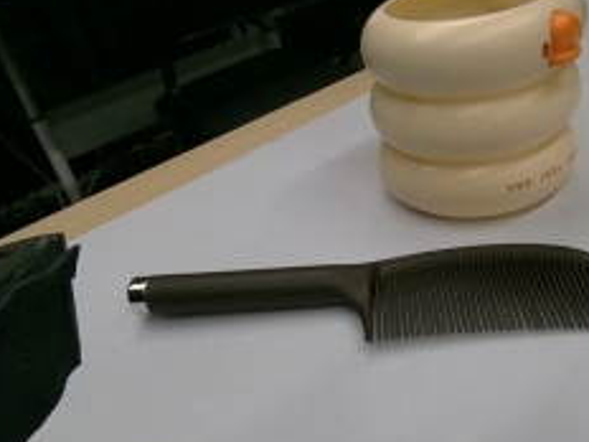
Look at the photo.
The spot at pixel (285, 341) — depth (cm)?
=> About 23.5 cm
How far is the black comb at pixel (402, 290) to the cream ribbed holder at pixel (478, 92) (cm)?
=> About 9.2 cm
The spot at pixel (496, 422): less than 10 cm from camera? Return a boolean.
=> False
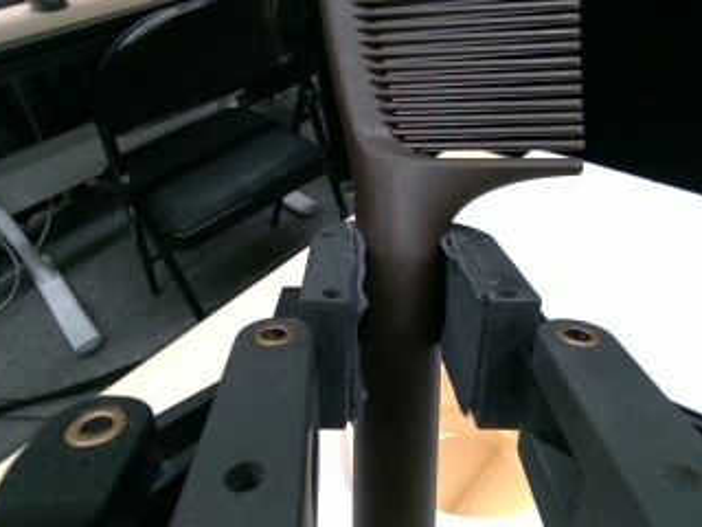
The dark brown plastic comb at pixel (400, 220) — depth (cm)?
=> About 9.5 cm
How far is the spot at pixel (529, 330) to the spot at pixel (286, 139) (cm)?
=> About 106.6 cm
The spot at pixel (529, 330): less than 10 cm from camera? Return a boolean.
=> True
